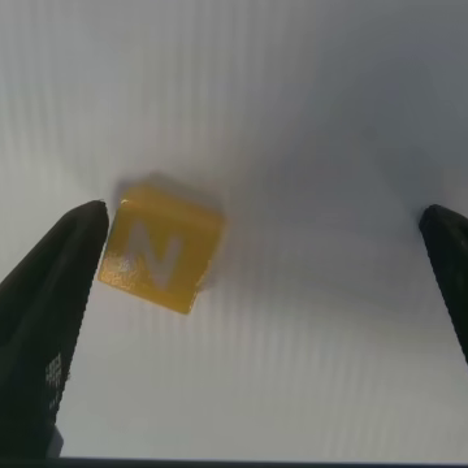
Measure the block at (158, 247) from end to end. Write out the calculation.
Physical size ≈ 3.1 cm
Endpoints: (139, 297), (179, 198)
Size in pixels = sqrt((179 - 139)^2 + (297 - 198)^2) = 107 px
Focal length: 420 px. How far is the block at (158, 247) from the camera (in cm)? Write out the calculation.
Distance = focal length * physical size / size in pixels = 420 * 3.1 / 107 = 12.2 cm
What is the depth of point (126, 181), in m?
0.130
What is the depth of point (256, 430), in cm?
16.0
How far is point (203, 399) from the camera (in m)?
0.157
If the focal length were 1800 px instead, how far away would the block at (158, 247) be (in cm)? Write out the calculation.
Distance = focal length * physical size / size in pixels = 1800 * 3.1 / 107 = 52.1 cm
